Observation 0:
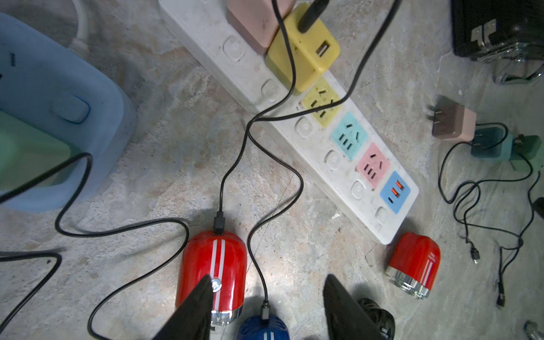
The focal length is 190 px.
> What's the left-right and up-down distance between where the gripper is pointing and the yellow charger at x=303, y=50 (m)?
0.023 m to the right / 0.099 m up
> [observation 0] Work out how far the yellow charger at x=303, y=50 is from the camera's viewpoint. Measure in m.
0.124 m
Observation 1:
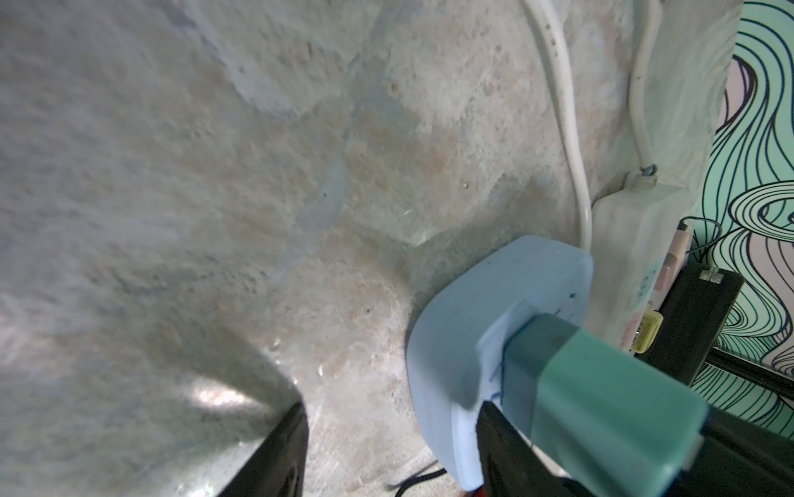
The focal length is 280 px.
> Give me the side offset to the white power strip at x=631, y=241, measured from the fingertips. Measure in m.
0.141 m to the right
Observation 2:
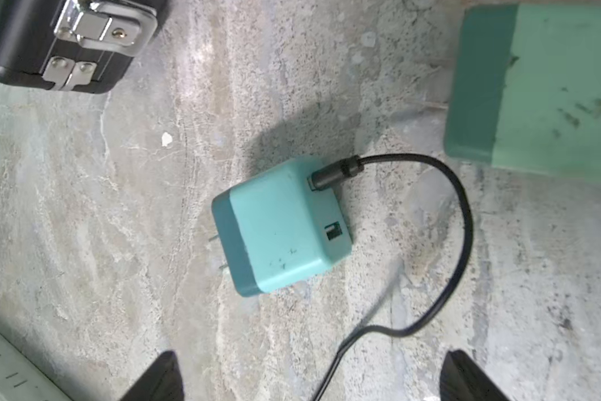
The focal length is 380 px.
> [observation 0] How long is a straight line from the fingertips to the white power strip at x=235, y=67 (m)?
0.146 m
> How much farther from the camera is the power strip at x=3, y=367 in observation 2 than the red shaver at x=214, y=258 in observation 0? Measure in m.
0.131 m
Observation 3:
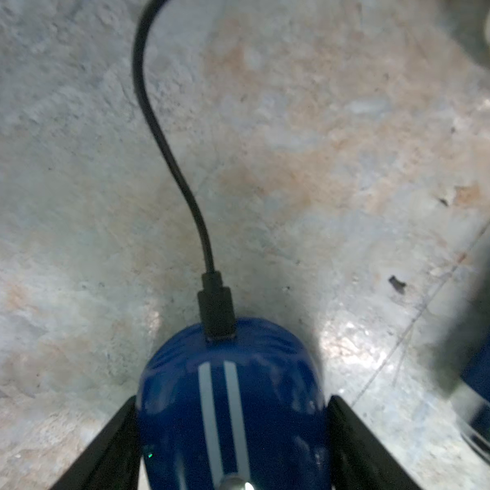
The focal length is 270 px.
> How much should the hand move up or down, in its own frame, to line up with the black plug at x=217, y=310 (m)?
0.035 m up
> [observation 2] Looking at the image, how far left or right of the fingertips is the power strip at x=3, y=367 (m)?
0.224 m to the left
